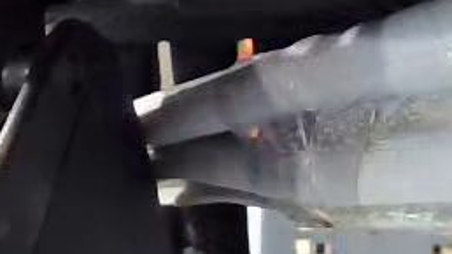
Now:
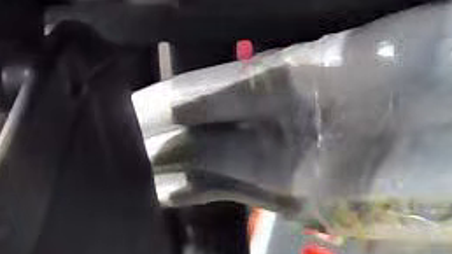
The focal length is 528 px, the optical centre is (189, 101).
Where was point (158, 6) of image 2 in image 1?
on the gripper
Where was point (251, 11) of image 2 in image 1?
on the gripper
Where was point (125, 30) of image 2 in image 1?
on the gripper
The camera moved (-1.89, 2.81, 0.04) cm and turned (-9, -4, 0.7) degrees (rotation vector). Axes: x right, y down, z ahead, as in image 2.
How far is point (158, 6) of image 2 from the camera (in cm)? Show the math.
Match in image 1: it moves with the camera, so can't triangulate
Depth by eye: about 6.8 cm
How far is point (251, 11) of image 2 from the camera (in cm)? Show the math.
Match in image 1: it moves with the camera, so can't triangulate
Depth by eye: about 6.6 cm
